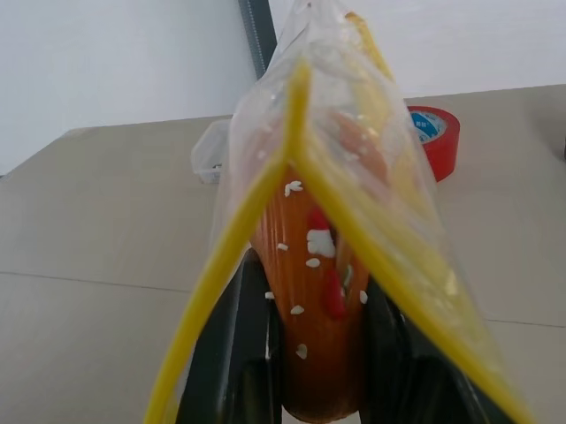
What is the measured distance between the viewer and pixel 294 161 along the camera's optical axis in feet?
0.26

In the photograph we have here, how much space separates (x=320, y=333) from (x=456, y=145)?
0.36 metres

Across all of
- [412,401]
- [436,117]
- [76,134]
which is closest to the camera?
[412,401]

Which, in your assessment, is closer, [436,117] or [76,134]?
[436,117]

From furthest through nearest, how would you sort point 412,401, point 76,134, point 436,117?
point 76,134 → point 436,117 → point 412,401

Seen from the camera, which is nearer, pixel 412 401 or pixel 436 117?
pixel 412 401

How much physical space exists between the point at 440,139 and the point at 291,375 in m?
0.35

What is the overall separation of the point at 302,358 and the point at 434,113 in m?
0.40

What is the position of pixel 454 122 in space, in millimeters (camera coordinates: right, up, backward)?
(187, 97, -368)

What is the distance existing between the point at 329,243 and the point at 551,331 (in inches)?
9.61

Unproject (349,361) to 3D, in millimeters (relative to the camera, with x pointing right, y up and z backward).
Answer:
(13, -27, -63)

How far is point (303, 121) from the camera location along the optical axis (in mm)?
96

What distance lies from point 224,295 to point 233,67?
0.83 m

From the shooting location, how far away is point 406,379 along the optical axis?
5.7 cm

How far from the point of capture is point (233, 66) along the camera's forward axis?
0.80m

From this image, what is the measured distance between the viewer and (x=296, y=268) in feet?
0.21

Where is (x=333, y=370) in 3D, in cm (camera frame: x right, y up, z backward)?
(1.0, -2.8, -6.2)

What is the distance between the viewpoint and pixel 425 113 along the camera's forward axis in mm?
396

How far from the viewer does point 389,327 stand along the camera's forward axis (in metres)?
0.06

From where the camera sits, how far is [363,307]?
64mm

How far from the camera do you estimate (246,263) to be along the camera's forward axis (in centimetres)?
7.0
